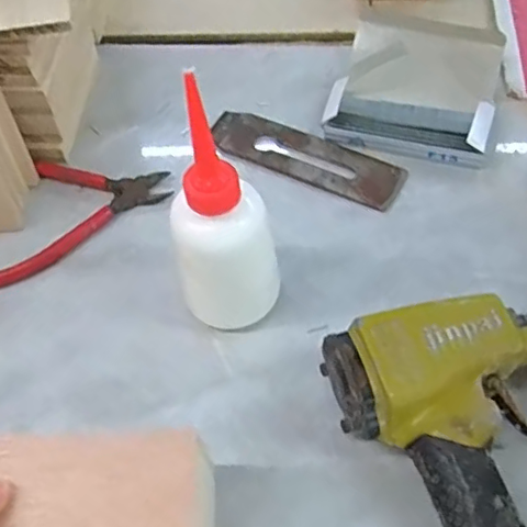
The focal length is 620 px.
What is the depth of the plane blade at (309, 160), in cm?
48.0
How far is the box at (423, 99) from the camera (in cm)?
49.7
